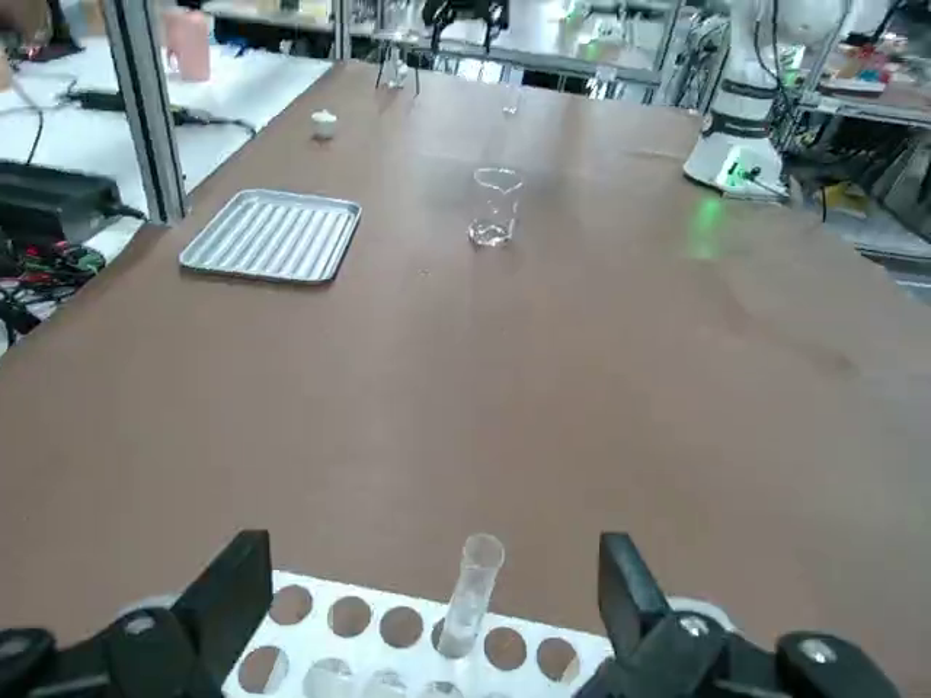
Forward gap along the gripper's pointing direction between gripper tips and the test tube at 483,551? The test tube at 483,551 is 93mm ahead.
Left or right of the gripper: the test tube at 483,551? Right, I think.
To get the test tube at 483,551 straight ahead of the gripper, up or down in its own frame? Go down.
